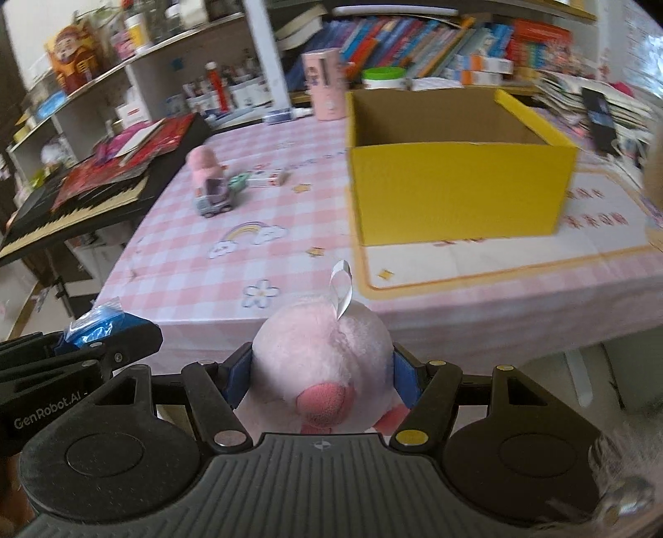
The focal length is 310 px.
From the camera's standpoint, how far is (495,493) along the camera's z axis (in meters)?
0.037

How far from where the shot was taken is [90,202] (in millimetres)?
572

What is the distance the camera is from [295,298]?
0.308m

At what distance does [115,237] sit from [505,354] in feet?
4.403

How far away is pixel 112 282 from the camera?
0.390 meters

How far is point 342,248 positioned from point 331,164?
20.8 centimetres

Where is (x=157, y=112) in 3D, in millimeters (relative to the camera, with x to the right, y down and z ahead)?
(-507, -508, 775)

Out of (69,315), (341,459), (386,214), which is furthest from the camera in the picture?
(69,315)

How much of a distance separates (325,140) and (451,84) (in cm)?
34.6

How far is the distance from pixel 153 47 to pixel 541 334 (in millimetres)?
1053

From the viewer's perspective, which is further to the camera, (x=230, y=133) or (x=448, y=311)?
(x=230, y=133)

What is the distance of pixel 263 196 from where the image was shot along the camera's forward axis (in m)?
0.453

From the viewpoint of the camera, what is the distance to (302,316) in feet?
0.386

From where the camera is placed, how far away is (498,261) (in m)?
0.289

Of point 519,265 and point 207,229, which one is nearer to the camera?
point 519,265

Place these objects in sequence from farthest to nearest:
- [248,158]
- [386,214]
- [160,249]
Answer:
[248,158]
[160,249]
[386,214]

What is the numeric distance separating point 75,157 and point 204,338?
105.2cm

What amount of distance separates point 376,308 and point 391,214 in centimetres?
9.6

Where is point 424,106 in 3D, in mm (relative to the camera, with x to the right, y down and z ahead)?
(157, -251, 396)

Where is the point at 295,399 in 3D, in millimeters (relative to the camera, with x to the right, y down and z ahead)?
(-9, 44, 103)

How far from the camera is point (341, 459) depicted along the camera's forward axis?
51 millimetres

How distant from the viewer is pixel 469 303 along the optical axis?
0.874 feet

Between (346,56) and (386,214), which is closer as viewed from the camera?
(386,214)
